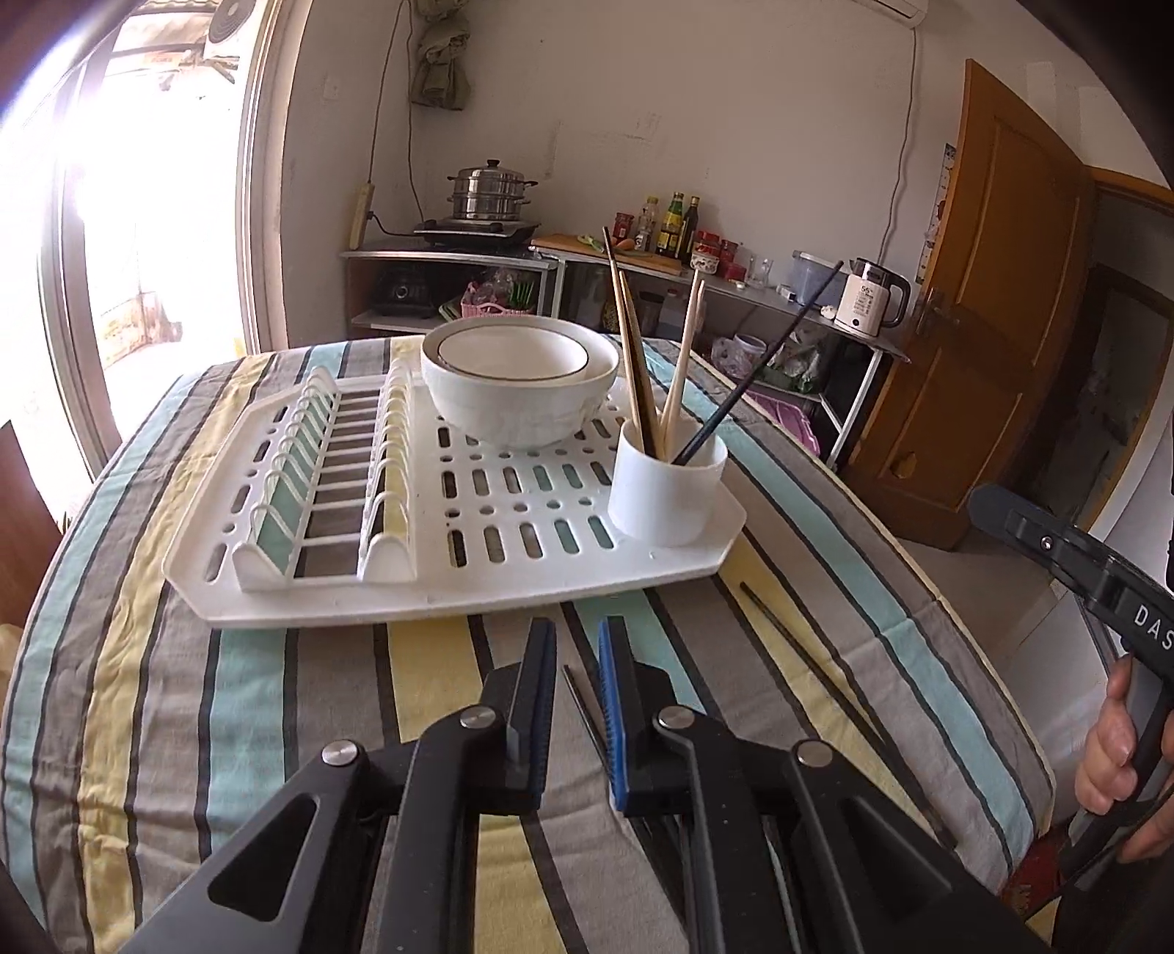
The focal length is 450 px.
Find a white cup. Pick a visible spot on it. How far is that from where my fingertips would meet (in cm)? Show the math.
Where the fingertips would meet: at (580, 631), depth ~ 13.1 cm
White cup: at (662, 505), depth ~ 26.4 cm
Forward = object depth - fingertip depth = 26.4 - 13.1 = 13.3 cm
Right of the fingertips ~ 4.8 cm
Down from the fingertips ~ -4.0 cm
Distance = sqrt(forward**2 + right**2 + down**2) = sqrt(13.3**2 + 4.8**2 + (-4.0)**2) = 14.7 cm
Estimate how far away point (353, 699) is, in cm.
18.3
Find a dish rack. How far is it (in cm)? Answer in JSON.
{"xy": [340, 505], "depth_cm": 27.2}
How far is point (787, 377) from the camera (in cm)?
149.9
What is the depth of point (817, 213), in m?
1.22
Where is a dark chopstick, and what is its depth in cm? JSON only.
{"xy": [703, 435], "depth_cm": 28.3}
